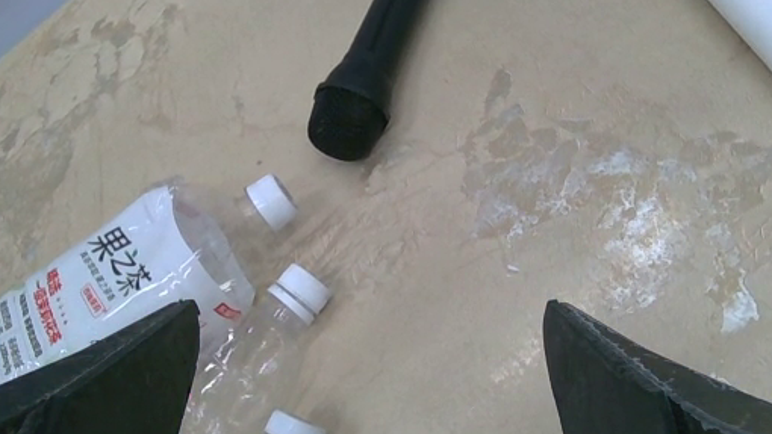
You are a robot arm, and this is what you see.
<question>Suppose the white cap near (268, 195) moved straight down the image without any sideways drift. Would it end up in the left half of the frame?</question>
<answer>yes</answer>
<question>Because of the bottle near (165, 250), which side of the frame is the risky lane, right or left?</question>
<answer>left</answer>
